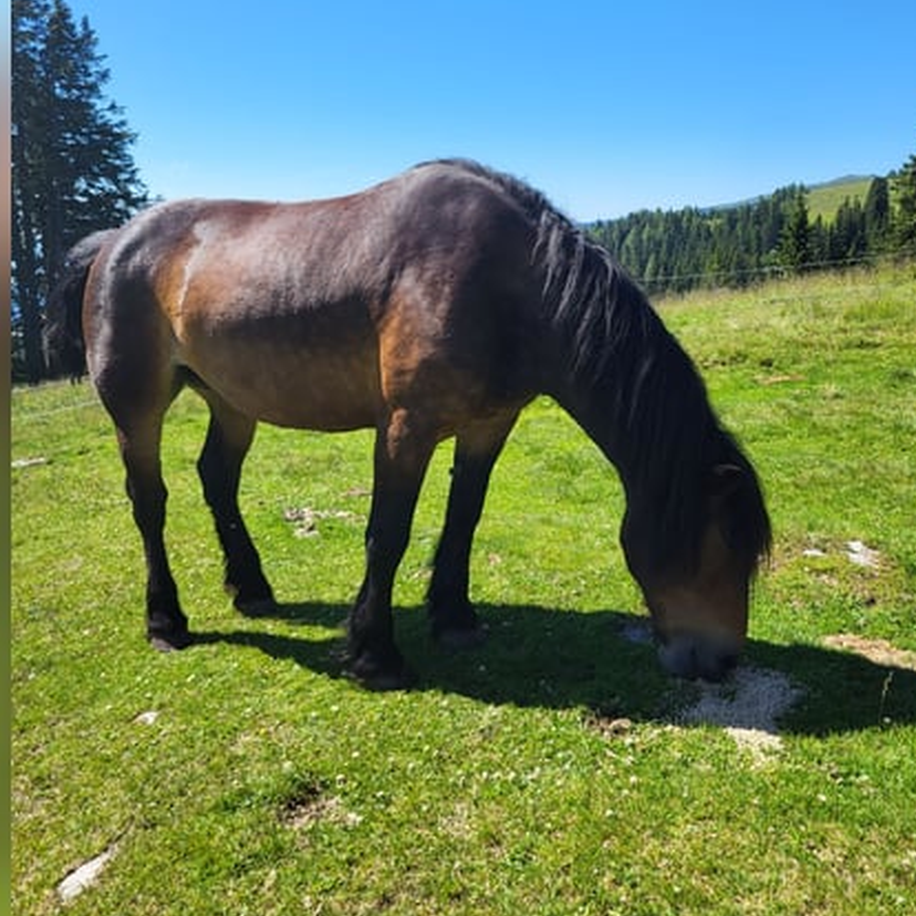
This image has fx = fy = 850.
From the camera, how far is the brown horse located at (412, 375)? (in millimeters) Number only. 2547
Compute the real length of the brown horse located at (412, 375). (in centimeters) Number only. 225.0
